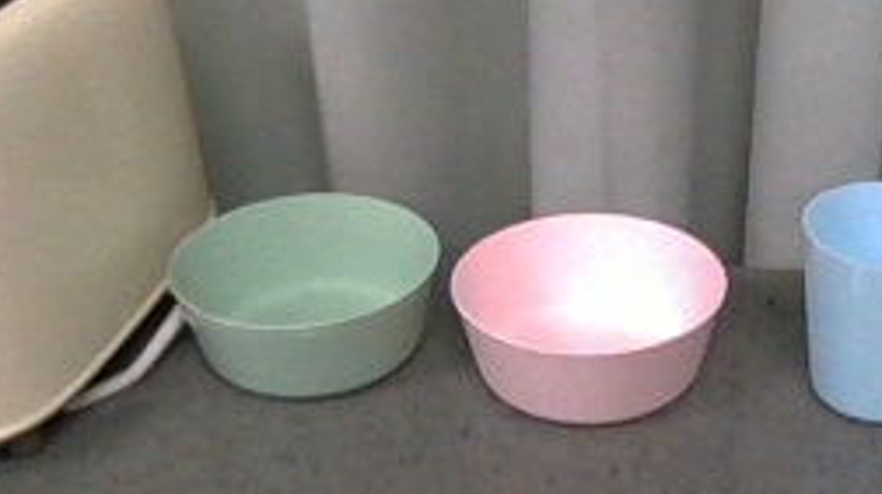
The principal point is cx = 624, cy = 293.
Q1. In meters, what is the displacement from the camera's optical center to the blue cup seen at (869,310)? Use the axes x right, y down, z forward.
A1. (0.096, 0.006, 0.544)

